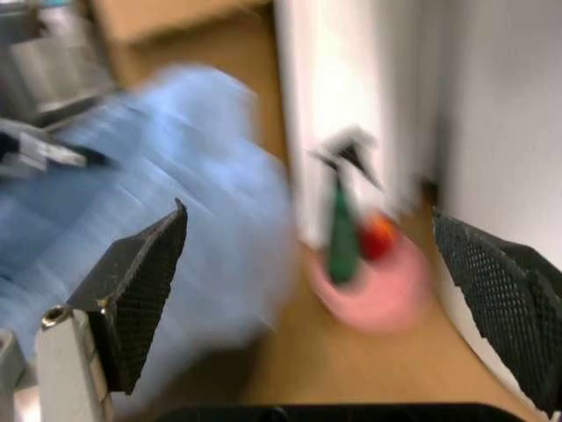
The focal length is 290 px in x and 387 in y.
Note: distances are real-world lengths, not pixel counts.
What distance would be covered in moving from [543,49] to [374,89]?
10.58 inches

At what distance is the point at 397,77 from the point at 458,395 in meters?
0.391

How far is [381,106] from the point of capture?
50.4 centimetres

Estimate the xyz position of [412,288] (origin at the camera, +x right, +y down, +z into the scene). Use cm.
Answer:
(24.4, 10.2, 51.4)

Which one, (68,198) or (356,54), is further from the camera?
(356,54)

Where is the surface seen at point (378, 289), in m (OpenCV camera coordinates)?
(0.192, 0.109, 0.544)

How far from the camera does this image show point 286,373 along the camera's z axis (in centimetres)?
47.4

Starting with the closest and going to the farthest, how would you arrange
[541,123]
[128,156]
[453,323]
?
[541,123] → [128,156] → [453,323]

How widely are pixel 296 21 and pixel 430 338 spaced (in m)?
0.460

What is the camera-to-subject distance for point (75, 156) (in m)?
0.309

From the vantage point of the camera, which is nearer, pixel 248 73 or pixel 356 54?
pixel 356 54

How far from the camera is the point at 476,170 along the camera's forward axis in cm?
35.3

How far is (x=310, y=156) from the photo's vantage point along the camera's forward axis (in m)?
0.585

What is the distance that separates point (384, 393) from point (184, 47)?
577mm

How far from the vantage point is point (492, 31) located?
290mm

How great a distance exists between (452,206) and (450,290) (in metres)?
0.115

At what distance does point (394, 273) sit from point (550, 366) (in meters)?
0.517

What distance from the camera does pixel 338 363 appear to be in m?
0.466

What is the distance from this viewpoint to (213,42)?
1.897ft

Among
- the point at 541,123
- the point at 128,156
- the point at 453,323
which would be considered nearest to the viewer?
the point at 541,123

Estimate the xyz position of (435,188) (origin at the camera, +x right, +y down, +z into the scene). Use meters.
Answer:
(0.397, -0.048, 0.709)

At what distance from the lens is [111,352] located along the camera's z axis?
6.9cm
